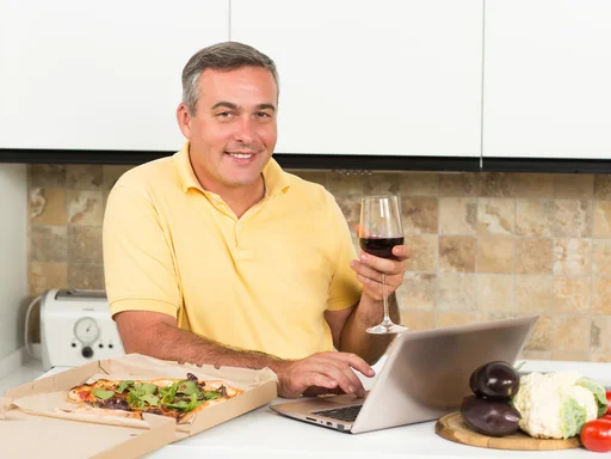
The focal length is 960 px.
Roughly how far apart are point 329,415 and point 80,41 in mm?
1643

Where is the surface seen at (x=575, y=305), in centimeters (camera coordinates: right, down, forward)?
(82, 23, 290)

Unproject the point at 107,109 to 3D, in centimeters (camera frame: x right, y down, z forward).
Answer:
(-55, -34, 271)

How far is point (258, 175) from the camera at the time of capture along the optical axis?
1983 millimetres

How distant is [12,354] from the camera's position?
2886 millimetres

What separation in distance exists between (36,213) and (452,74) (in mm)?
1369

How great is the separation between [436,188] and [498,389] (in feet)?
5.51

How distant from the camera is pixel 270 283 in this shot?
1951 millimetres

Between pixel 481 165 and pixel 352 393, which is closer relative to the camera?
pixel 352 393

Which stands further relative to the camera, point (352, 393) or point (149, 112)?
point (149, 112)

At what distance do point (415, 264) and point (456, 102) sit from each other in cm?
56

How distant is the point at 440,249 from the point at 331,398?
144 cm

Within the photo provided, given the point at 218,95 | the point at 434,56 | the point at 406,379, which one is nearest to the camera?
the point at 406,379

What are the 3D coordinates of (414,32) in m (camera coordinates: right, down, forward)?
(0.30, -0.54, 2.63)

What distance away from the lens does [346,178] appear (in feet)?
9.68

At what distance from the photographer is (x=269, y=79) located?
1955 mm

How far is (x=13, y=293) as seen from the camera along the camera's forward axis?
9.61 ft

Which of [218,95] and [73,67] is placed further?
[73,67]

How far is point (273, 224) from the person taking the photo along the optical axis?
2.01 m

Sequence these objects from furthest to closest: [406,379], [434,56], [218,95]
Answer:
[434,56] → [218,95] → [406,379]

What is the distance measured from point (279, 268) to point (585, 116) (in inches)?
43.5

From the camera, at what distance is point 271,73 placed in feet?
6.47

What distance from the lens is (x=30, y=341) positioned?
2.98m
